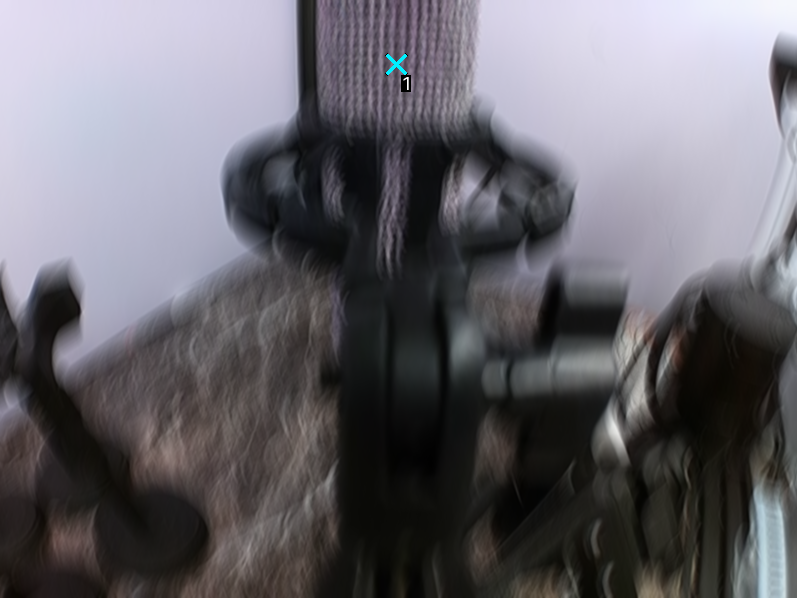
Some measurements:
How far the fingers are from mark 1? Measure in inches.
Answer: ~4.2 in.
